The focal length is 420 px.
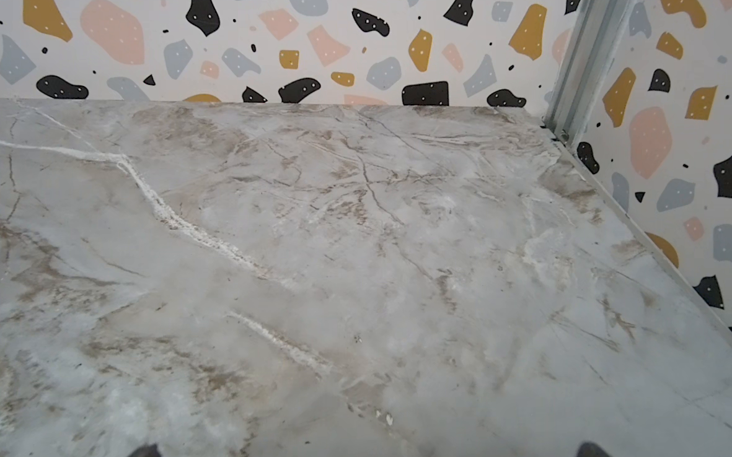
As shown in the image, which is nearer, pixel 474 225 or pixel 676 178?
pixel 474 225

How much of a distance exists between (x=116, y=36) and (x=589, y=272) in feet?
1.569

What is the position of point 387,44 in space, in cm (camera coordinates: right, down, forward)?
(2.3, -18.7, 45.3)

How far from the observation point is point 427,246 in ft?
0.978

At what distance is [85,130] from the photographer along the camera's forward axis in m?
0.386

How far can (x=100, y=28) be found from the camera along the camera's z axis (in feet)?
1.372

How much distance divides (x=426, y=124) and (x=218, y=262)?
0.265m

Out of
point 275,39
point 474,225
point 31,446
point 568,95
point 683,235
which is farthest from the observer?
point 568,95

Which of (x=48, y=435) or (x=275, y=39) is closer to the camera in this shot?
(x=48, y=435)

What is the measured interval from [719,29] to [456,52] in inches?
9.02

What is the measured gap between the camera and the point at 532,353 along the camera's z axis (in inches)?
9.26

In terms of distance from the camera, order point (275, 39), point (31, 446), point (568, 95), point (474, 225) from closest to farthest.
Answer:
point (31, 446), point (474, 225), point (275, 39), point (568, 95)

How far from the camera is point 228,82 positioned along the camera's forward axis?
459mm

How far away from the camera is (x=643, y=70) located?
1.333 feet

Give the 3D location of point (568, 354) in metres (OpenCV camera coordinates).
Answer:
(0.116, 0.068, 0.237)

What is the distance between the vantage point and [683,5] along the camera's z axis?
0.364m

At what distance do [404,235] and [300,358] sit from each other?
12.0 cm

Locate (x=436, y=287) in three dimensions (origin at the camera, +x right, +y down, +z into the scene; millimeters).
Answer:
(46, 36, 268)

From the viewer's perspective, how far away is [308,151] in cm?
38.5

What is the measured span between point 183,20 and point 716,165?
498 mm

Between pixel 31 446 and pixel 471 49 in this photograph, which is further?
pixel 471 49

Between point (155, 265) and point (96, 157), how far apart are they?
15.1 cm

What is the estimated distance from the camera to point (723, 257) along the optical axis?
327 millimetres
